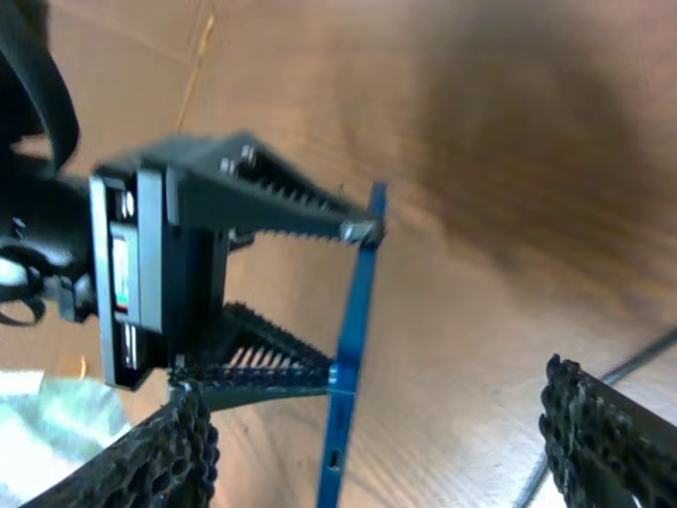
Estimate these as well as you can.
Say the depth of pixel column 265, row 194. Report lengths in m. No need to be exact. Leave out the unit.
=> 0.17
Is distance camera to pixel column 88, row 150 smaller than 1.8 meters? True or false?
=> True
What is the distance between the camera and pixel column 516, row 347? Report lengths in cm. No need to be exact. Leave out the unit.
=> 26
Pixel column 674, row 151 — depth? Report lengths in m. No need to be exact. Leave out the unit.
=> 0.22
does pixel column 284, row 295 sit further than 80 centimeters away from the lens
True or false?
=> False
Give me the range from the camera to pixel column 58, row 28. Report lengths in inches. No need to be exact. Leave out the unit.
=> 27
